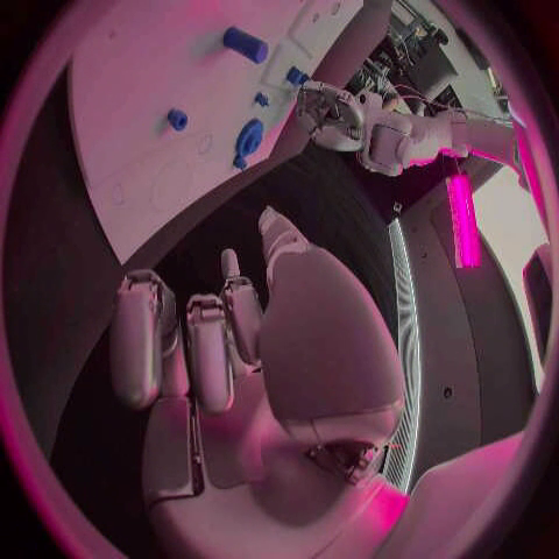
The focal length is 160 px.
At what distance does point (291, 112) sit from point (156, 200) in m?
0.33

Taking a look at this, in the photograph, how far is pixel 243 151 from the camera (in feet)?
0.79

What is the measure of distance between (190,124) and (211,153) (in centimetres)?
6.8

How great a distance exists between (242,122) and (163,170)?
13.5cm

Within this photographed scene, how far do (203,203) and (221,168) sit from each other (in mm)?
82

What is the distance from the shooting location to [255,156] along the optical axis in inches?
12.71

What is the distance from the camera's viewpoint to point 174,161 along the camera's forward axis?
13.8 cm

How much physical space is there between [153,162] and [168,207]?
0.07m

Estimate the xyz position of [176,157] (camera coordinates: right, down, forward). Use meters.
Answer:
(-0.112, -0.110, 0.137)

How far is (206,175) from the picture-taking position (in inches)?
8.40

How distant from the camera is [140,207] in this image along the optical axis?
0.13m

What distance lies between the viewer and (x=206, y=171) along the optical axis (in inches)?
8.22

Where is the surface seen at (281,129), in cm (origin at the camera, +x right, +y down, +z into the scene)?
(1.5, -29.8, 32.4)

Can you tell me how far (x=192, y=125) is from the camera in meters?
0.12

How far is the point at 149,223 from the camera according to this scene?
162 millimetres

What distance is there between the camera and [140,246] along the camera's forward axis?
169 mm

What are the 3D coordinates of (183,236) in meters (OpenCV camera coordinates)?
(-0.192, -0.070, 0.291)
